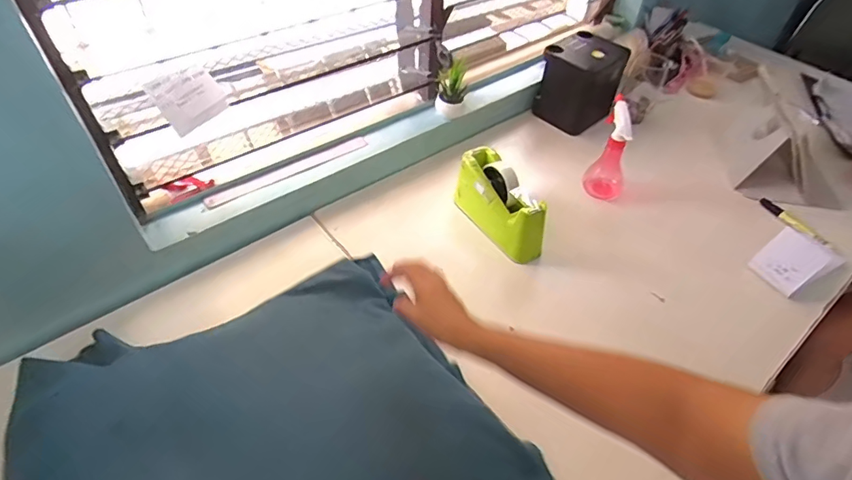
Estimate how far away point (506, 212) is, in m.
0.799
